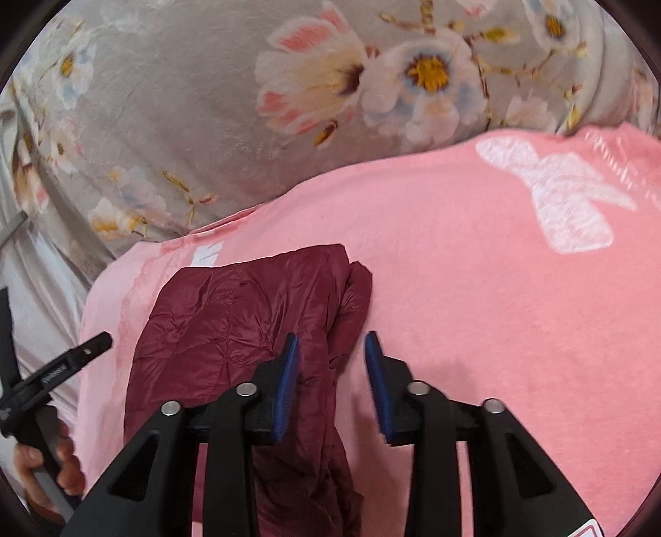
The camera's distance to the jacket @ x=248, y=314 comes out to 18.9 cm.
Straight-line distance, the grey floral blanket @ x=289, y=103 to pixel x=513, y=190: 32.8 cm.
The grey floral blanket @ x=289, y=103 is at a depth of 30.0 cm.
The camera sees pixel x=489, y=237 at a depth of 22.8 cm.
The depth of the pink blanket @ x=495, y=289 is 19.3 cm.
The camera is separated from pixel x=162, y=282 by 42.7 cm.
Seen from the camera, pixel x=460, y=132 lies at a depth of 35.5 cm.
